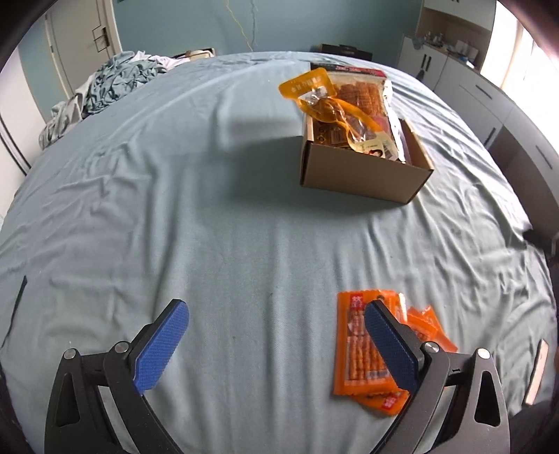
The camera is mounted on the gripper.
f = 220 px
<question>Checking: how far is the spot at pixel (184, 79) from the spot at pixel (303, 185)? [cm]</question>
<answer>61.0</answer>
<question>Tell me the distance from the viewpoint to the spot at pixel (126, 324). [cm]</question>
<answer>18.8</answer>
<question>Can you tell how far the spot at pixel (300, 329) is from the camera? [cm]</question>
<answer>20.1</answer>
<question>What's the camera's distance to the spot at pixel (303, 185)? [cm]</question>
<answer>28.5</answer>
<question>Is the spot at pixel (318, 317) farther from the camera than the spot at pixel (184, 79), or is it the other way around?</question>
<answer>spot at pixel (184, 79)</answer>
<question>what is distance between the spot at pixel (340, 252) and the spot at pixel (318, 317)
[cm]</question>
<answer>8.1</answer>
